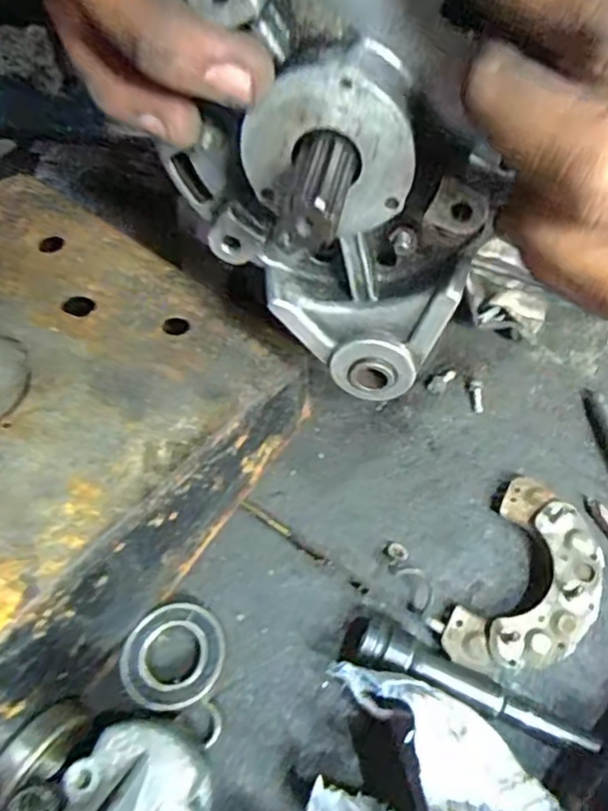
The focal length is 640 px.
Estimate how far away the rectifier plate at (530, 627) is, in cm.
30.6
